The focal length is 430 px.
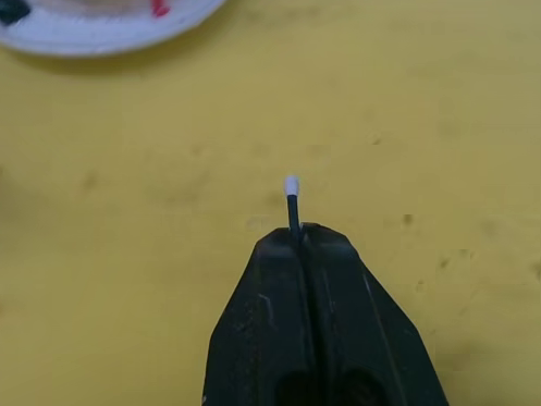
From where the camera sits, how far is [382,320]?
2.65 inches

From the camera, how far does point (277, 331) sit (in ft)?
0.21

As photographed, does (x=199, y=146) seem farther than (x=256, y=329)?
Yes

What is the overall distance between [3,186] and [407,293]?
129 millimetres

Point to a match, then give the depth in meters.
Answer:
(292, 201), 0.110 meters

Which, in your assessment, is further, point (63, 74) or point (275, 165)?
point (63, 74)

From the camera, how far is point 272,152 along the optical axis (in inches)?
5.67

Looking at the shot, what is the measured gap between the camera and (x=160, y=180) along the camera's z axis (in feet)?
0.45

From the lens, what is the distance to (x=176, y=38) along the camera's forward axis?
183 millimetres

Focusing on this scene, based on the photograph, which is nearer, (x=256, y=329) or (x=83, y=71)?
(x=256, y=329)

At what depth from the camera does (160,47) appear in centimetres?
17.9

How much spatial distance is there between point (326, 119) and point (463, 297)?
0.07 meters

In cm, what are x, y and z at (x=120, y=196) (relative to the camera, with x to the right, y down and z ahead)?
(-4.7, -0.2, 13.3)

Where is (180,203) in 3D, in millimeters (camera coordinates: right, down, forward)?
(-28, 0, 132)

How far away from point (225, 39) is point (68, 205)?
98 millimetres

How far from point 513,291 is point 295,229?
7.1 centimetres

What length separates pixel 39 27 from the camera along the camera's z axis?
16.4 cm

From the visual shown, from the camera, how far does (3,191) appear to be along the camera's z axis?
0.442 feet
